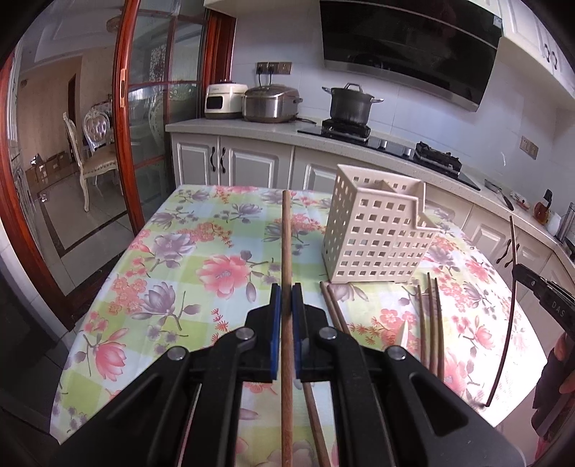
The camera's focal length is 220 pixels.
What's the difference between how far the surface at (146, 251) is and how far the surface at (175, 339) is from the camera? -> about 0.109 metres
Need depth of the surface at (379, 324) from the camera. -> about 0.256 metres
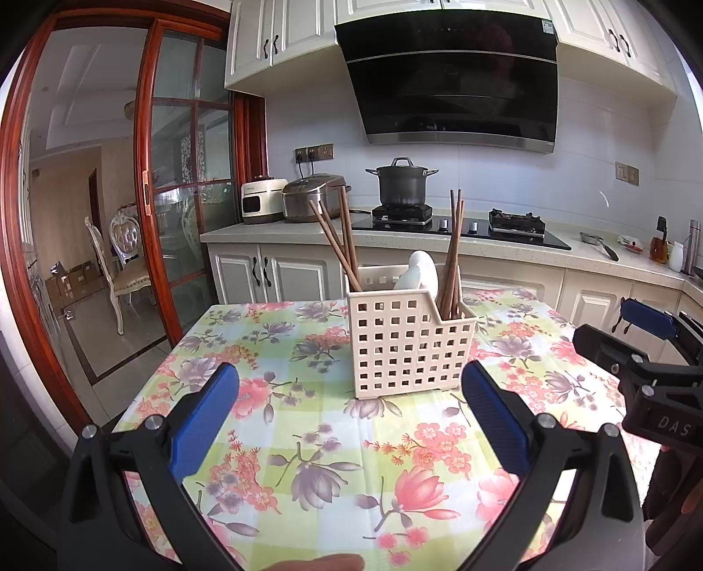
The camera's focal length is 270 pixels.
Need depth of the surface at (538, 159) from the camera. -> about 0.959 metres
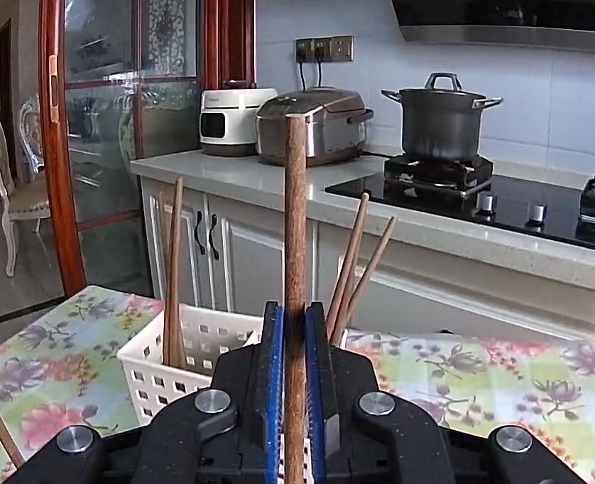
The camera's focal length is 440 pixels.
Need depth of the surface at (128, 211) from the camera. -> about 1.624 metres
